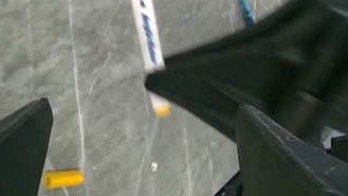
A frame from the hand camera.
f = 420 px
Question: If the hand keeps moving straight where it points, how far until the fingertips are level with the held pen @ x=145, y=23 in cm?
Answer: 9.1

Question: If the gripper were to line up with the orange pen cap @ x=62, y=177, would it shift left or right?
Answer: left

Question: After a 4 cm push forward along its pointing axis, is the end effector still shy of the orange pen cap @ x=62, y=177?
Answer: yes

